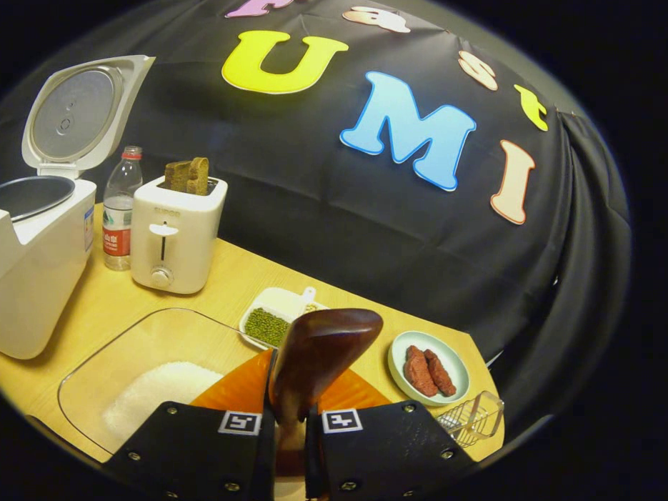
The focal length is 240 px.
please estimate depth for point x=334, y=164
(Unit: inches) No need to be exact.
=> It's about 20 inches away.
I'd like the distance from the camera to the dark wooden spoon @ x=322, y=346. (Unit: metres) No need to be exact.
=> Somewhere near 0.06 metres.
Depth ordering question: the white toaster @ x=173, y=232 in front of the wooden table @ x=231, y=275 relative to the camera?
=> Yes.
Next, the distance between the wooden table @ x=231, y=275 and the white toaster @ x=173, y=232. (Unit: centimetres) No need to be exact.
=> approx 19 centimetres
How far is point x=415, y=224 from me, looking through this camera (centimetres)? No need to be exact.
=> Around 58 centimetres.
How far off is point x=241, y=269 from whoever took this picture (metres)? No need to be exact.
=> Depth: 0.42 metres.
